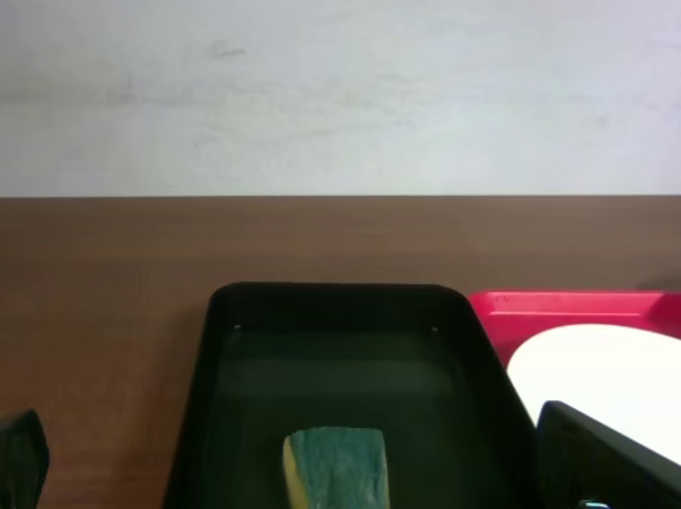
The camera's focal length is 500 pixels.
lateral gap from the jaws to the tray at x=518, y=314:
Right 0.184 metres
sideways and up-down end effector shift to the sponge at x=334, y=459:
Right 0.021 metres; down 0.132 metres
fingertips to the white plate at x=675, y=395:
0.350 metres
fingertip approach distance the tray at x=518, y=314:
0.275 metres
